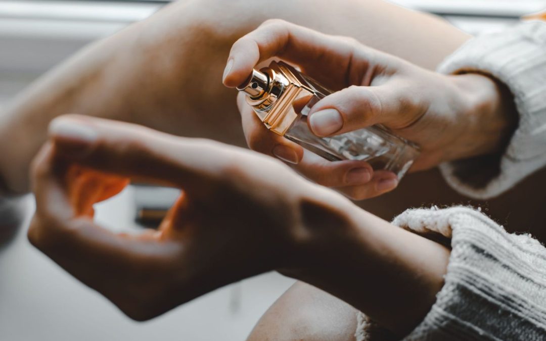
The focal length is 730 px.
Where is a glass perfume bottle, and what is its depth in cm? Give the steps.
Location: (294, 107)
Opposite edges: (246, 81), (407, 168)
Apparent size = sqrt((407 - 246)**2 + (168 - 81)**2) = 183 px
Physical size ~ 10.0 cm
Depth = focal length * physical size / apparent size = 730 * 10.0 / 183 = 39.9 cm
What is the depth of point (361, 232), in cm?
30.0
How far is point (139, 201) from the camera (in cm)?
57.9
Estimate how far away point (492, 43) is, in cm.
47.0
